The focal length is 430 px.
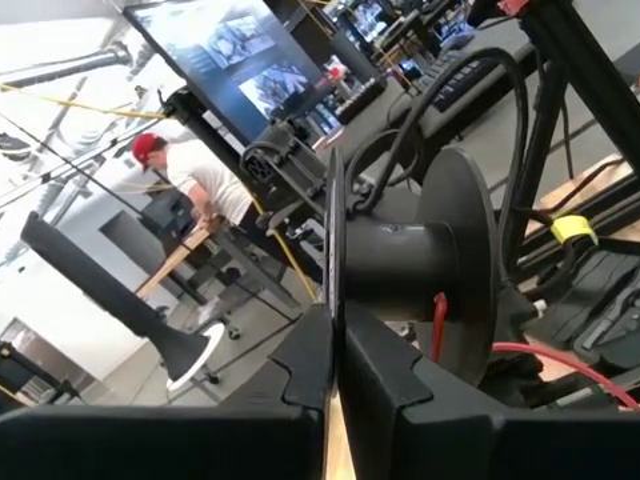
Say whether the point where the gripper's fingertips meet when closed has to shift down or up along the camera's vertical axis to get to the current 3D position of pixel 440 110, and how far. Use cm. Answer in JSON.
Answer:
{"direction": "up", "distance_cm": 31.1}

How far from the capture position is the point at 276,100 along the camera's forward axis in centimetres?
114.1

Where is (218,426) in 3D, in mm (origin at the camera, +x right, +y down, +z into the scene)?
(-8, 15, 34)

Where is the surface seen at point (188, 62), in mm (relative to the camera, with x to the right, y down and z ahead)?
(-289, -390, 933)

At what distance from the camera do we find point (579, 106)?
8.293 ft

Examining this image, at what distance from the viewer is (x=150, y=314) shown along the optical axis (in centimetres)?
198.6

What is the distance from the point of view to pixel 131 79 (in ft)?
13.567

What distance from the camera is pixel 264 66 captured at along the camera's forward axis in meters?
1.197

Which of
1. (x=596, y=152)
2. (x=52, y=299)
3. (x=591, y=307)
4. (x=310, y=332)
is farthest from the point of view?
(x=52, y=299)

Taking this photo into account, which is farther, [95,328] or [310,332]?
[95,328]

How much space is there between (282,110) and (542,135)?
0.728 meters

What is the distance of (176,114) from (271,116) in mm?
236

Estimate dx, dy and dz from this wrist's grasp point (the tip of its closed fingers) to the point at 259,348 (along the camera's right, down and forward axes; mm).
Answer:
(-469, 804, 3143)

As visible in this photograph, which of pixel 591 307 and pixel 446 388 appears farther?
pixel 591 307

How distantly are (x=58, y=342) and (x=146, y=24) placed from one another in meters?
4.583

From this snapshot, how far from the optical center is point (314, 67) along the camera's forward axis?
1471 millimetres

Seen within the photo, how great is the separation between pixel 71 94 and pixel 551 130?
441.7 cm

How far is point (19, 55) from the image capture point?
3393 mm

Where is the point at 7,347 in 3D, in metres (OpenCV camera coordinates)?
(-1.721, 0.591, 2.264)

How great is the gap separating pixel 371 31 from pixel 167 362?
2.900 metres

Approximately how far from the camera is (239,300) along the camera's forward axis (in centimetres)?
339.7

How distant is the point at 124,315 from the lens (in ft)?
6.365

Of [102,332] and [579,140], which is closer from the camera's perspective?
[579,140]

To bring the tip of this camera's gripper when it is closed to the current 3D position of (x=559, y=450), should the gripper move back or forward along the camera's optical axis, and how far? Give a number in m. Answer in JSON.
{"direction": "back", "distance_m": 0.073}

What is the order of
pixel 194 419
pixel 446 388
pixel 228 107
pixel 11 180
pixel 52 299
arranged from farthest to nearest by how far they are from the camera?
pixel 52 299, pixel 11 180, pixel 228 107, pixel 446 388, pixel 194 419

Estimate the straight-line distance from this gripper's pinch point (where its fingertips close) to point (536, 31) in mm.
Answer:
514

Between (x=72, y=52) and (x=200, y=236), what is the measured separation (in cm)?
234.5
